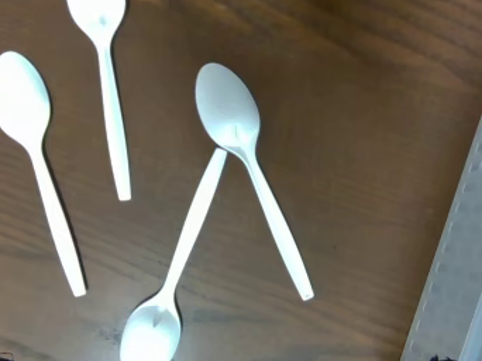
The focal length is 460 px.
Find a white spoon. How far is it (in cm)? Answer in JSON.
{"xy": [21, 106], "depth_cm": 29.8}
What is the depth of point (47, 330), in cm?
30.8
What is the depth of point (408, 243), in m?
0.306
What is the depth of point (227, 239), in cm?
30.6
